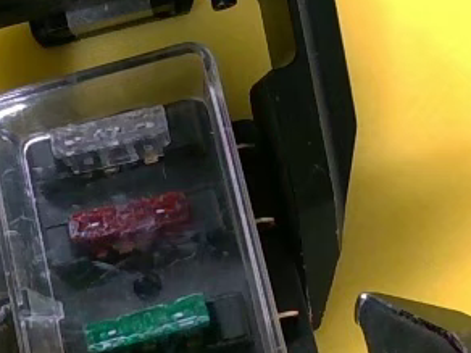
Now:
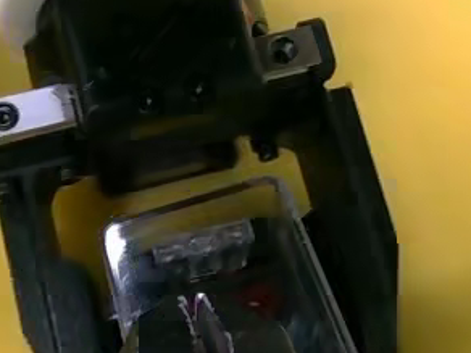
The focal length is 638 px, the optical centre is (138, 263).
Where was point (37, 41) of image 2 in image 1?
out of view
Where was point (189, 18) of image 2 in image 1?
out of view
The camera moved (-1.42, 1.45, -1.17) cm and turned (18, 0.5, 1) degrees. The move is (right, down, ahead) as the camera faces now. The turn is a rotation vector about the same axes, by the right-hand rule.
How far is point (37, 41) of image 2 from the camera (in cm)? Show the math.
Same point in image 1: out of view, so can't triangulate
Estimated depth ≈ 13.8 cm
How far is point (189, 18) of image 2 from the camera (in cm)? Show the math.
Same point in image 1: out of view, so can't triangulate
Estimated depth ≈ 12.1 cm
